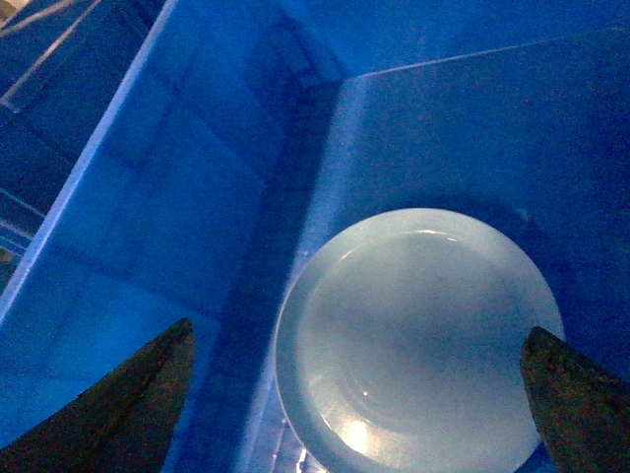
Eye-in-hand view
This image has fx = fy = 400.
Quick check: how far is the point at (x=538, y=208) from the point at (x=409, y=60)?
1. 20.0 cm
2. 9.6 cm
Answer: 1. 20.0 cm
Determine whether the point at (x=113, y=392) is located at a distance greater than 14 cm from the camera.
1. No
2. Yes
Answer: 1. No
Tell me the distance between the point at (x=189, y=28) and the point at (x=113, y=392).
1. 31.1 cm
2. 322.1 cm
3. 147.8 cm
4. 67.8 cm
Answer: 1. 31.1 cm
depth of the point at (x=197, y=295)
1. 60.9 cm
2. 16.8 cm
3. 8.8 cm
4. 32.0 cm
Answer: 4. 32.0 cm
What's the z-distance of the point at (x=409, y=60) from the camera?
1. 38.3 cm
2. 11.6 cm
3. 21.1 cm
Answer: 1. 38.3 cm
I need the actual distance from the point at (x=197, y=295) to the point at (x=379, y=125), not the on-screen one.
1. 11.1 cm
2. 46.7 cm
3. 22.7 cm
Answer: 3. 22.7 cm
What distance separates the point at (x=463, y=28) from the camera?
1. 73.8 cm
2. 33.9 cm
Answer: 2. 33.9 cm
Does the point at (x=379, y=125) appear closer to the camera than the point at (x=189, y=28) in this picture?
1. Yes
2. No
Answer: 2. No
